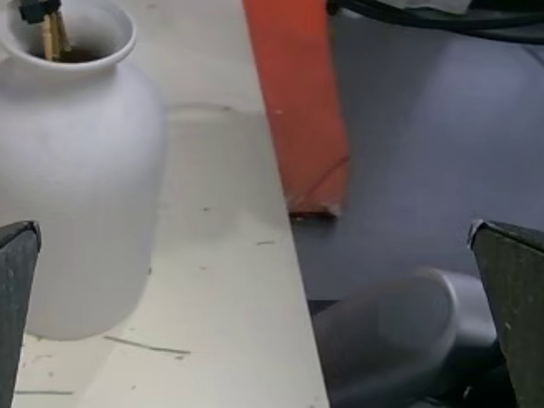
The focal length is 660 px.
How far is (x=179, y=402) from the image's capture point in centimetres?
26.7

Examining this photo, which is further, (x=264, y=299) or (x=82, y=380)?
(x=264, y=299)

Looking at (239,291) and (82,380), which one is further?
(239,291)

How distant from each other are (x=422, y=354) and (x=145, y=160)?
29.7 cm

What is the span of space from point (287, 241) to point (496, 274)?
23.5cm

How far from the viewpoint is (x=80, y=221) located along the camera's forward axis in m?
0.227

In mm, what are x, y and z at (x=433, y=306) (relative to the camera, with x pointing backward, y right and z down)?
(-466, 110, 71)

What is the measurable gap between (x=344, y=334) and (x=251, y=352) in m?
0.227

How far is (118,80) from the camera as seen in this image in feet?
0.710

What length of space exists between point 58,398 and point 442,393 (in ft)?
0.966

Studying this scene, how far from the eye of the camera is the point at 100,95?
0.692ft

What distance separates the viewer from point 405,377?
0.464 m

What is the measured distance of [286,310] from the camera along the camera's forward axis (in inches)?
12.10

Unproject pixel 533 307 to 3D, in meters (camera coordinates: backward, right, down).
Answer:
(-0.092, 0.035, 0.014)

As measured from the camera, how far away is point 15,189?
211mm

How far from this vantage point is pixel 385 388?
0.475 metres

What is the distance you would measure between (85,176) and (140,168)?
0.067 ft

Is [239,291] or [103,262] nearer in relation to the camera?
[103,262]

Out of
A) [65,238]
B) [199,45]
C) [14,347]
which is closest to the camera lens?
[14,347]

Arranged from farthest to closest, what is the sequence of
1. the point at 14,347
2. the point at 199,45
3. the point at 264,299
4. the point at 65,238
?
the point at 199,45
the point at 264,299
the point at 65,238
the point at 14,347

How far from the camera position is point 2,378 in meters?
0.083

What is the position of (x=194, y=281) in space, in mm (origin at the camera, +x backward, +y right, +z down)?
(-309, -37, 37)

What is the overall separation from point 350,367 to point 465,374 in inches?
3.18
